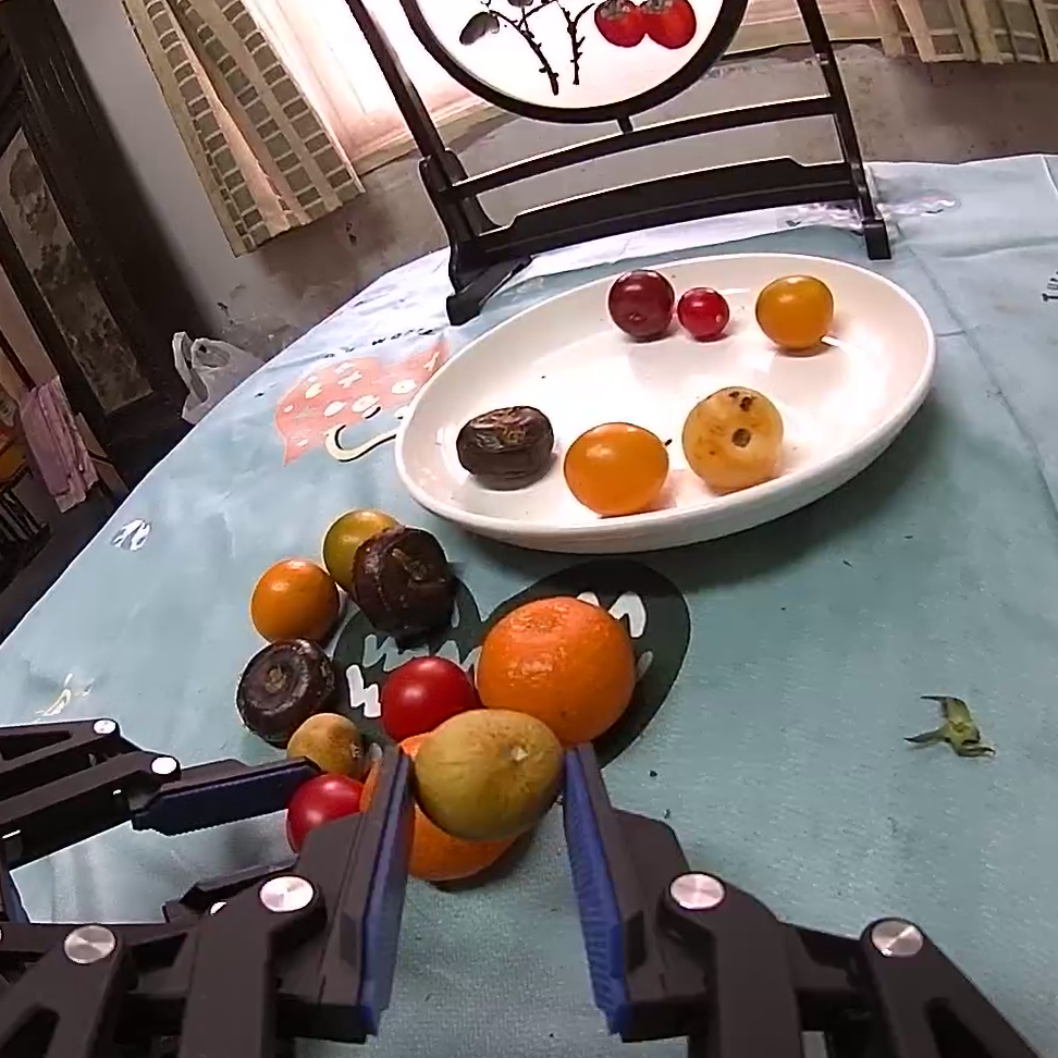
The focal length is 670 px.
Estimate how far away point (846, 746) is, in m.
0.155
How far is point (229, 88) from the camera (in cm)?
95.0
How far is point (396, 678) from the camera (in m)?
0.212
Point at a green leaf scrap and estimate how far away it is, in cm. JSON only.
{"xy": [952, 728], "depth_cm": 14.2}
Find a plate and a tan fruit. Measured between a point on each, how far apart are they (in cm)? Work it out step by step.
Plate: at (882, 430), depth ≈ 18.5 cm
Tan fruit: at (490, 772), depth ≈ 11.4 cm
Offset in the image plane ≈ 15.1 cm
Depth offset = 18.5 − 11.4 = 7.1 cm
Straight-line distance = √(offset in the image plane² + depth offset²) = √(15.1² + 7.1²) = 16.7 cm
